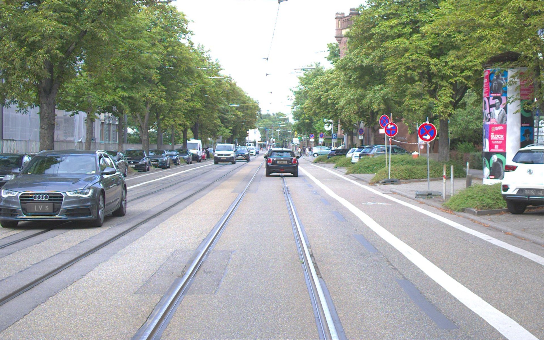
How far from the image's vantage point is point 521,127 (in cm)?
2917

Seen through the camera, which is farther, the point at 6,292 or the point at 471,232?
the point at 471,232

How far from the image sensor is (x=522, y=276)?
11.9m

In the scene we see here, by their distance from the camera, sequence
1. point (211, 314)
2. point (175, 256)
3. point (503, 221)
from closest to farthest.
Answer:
1. point (211, 314)
2. point (175, 256)
3. point (503, 221)

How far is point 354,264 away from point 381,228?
6.00 metres

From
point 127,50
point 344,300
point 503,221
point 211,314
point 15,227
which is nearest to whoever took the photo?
point 211,314

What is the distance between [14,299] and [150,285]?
1540 mm

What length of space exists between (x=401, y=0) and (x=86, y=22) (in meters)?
15.7

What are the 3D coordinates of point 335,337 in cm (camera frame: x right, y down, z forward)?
(53, 138, 788)

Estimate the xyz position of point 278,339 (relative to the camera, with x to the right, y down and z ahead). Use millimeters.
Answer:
(70, 1351, 7614)

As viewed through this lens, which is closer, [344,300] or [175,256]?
[344,300]

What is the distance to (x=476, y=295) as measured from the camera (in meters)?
10.2

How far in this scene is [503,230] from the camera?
19.1m

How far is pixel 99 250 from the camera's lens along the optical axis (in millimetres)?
14168

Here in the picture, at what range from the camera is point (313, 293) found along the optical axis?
10.2 metres

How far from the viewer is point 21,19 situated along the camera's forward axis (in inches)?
1276

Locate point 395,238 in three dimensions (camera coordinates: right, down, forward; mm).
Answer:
(2165, 1224, 16731)

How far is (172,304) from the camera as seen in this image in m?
9.39

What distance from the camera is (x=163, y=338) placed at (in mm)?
7740

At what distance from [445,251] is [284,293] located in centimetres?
527

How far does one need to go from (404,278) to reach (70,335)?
484 centimetres

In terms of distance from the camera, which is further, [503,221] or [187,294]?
[503,221]

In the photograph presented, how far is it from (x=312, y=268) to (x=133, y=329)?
4.54m
